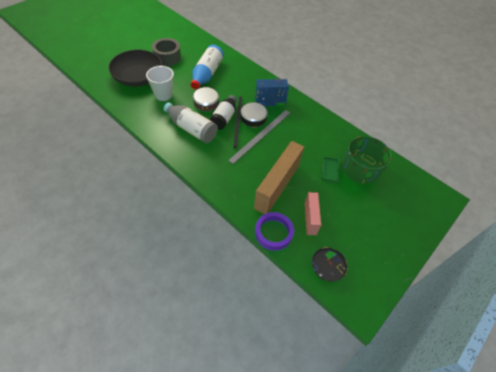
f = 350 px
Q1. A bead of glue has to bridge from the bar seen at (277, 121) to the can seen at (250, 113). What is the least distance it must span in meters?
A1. 0.015 meters

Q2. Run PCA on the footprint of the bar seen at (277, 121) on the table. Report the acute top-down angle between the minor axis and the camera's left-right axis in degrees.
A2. 35 deg

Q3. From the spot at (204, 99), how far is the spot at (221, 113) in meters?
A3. 0.102 meters

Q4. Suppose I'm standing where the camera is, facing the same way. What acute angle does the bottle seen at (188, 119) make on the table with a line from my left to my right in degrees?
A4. 37 deg

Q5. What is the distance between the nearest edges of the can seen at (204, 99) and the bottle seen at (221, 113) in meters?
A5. 0.015 meters

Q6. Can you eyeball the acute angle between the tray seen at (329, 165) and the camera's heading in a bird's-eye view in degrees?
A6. 6 deg

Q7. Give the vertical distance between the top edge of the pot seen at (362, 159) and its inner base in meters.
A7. 0.071 meters

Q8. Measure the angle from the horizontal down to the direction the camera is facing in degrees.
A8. 55 deg

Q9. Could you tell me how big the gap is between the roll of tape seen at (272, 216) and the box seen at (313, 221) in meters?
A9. 0.038 meters

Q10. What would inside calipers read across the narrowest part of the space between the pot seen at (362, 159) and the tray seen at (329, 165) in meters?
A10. 0.012 meters

